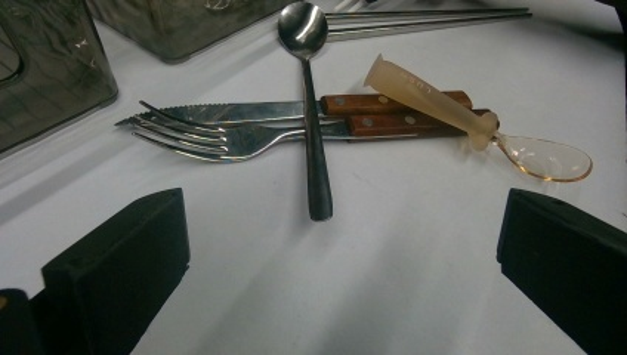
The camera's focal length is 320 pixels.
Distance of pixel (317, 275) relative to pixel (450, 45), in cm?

Roughly 22.9cm.

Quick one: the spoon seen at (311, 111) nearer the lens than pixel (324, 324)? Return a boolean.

False

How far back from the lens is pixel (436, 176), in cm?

Roughly 17.5cm.

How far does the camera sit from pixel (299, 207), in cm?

Roughly 15.1cm.

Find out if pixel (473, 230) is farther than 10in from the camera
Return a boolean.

False

